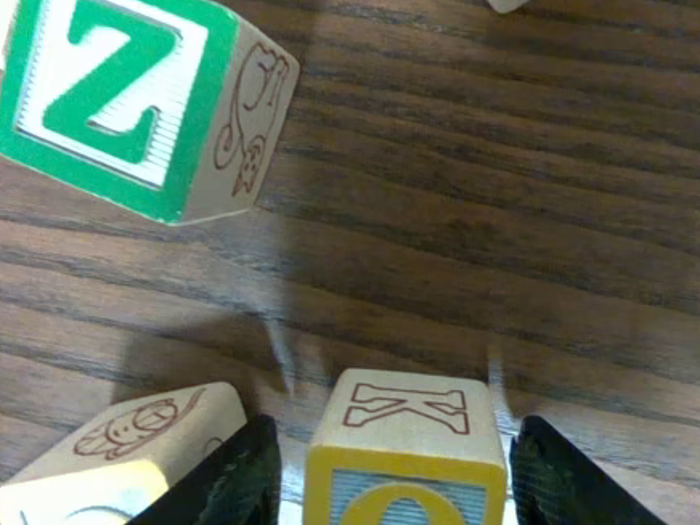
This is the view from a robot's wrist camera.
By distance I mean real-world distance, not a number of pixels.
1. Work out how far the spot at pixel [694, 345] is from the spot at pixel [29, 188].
135 mm or so.
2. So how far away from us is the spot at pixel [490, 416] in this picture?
86 mm or so.
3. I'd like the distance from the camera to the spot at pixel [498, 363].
That's 100 mm.
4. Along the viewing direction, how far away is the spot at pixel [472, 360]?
About 101 mm.
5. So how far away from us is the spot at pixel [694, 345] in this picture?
Roughly 94 mm from the viewpoint.
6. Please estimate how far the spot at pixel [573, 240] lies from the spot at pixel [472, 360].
Approximately 30 mm.
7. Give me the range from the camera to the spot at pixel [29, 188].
I'd say 110 mm.
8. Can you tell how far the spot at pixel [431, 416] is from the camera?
I'd estimate 85 mm.
